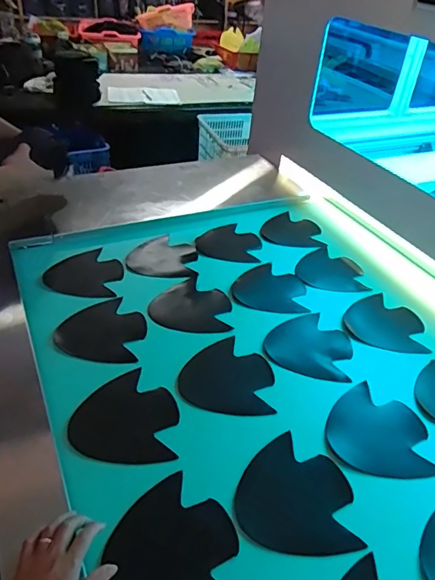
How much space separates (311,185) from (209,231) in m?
0.511

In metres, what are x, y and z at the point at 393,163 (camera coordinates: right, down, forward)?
(0.706, -0.507, 1.860)

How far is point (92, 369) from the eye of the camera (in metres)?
0.893

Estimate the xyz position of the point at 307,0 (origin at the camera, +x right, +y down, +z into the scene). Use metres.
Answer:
(0.307, -0.986, 1.581)

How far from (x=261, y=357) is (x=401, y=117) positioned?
165.9cm

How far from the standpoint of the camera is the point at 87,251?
3.957 feet

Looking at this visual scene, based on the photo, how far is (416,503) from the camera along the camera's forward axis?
726mm

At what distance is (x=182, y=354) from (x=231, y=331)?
129mm

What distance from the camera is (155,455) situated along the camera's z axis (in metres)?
0.763

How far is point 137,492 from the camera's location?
27.74 inches

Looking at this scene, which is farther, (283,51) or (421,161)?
(421,161)

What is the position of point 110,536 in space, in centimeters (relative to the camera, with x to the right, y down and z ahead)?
(-15.0, 34.3, 64.7)

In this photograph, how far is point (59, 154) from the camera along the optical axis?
122.0 cm

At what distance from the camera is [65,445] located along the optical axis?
738 mm

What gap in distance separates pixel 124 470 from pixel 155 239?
2.331ft

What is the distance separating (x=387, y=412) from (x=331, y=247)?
1.892 ft

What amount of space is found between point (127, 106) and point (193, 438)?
219.3 centimetres

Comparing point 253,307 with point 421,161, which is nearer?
point 253,307

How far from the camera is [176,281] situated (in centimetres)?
113.4

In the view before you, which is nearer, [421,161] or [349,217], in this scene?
[349,217]

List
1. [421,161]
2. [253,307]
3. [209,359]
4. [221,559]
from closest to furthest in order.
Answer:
1. [221,559]
2. [209,359]
3. [253,307]
4. [421,161]

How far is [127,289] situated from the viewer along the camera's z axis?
110.1cm

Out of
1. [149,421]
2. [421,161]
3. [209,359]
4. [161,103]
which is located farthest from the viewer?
[161,103]
